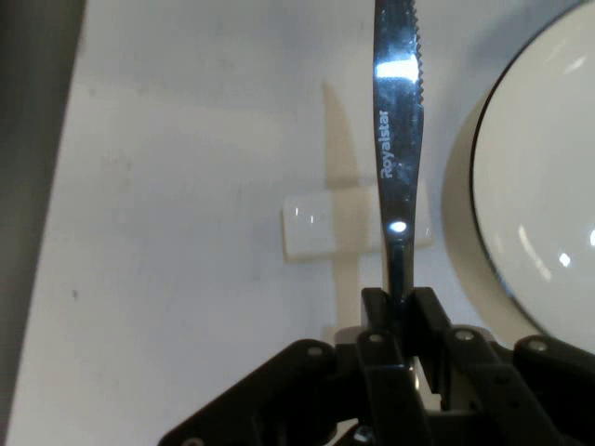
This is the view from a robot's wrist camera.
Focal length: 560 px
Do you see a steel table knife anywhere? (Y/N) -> Y
